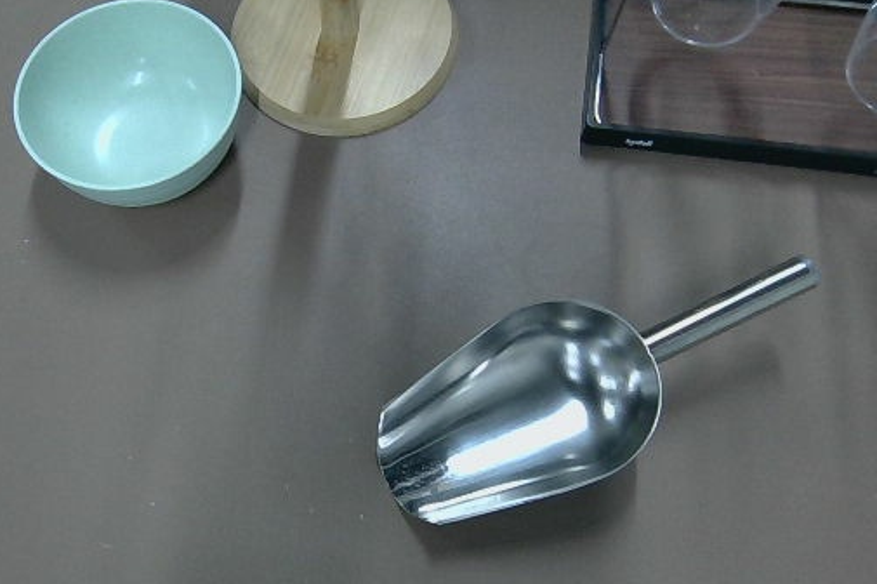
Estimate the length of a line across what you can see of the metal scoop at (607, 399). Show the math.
Actual size ≈ 8.4 cm
Endpoints: (579, 303), (626, 463)
Size in pixels = √((626 − 579)² + (463 − 303)²) = 167 px
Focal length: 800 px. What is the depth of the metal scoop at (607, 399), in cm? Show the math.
Distance = focal length × actual size ÷ size in pixels = 800 × 8.4 ÷ 167 = 40.2 cm
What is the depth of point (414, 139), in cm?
50.1
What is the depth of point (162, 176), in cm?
49.8
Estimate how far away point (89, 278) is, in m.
0.49
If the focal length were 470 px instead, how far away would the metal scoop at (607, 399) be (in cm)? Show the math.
Distance = focal length × actual size ÷ size in pixels = 470 × 8.4 ÷ 167 = 23.6 cm
